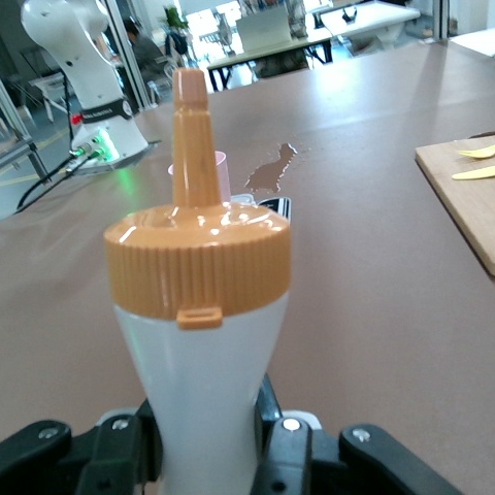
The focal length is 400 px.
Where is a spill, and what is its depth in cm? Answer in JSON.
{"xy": [266, 177], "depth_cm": 73.6}
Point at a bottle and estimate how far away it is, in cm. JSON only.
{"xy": [199, 263], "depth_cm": 9.1}
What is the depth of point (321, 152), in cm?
78.2
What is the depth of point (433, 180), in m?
0.55
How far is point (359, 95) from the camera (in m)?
1.07
